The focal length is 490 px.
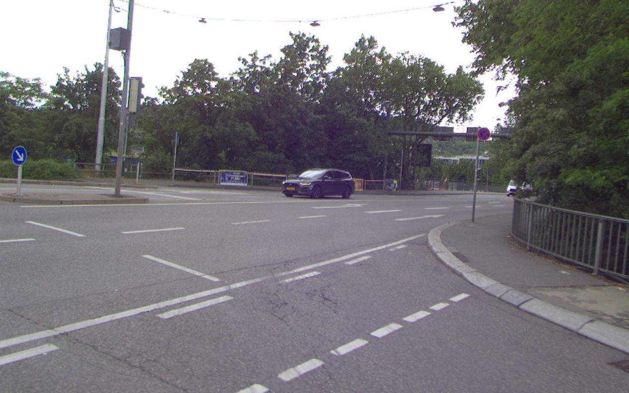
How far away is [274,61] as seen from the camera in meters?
43.2

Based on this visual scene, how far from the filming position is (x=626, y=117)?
11.1 m

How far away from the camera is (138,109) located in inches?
519

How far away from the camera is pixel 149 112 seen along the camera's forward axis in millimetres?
36731

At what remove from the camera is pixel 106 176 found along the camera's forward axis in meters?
32.2

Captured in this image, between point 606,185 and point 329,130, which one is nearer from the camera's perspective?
point 606,185

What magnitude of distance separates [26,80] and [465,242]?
1574 inches

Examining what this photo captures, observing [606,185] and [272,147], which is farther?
[272,147]

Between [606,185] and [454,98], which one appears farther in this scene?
[454,98]

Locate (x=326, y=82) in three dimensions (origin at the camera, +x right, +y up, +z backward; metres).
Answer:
(1.04, 9.61, -42.14)

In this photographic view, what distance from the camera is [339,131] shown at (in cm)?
5104

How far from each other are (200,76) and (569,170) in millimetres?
31748

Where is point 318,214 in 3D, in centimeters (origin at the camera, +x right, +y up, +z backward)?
(12, -53, -1504)

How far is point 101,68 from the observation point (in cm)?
3339

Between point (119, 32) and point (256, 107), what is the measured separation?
27.7m

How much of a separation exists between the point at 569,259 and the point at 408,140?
1817 inches

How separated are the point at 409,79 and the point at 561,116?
38209 millimetres

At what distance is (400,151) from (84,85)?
29.6 metres

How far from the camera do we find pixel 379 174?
50.9 metres

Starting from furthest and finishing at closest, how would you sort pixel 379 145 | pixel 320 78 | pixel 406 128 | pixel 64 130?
1. pixel 406 128
2. pixel 379 145
3. pixel 320 78
4. pixel 64 130

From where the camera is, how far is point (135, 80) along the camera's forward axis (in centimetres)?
1310

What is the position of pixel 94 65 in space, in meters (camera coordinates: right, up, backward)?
(-15.00, 8.64, -33.17)

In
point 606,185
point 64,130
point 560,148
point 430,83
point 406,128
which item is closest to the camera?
point 606,185
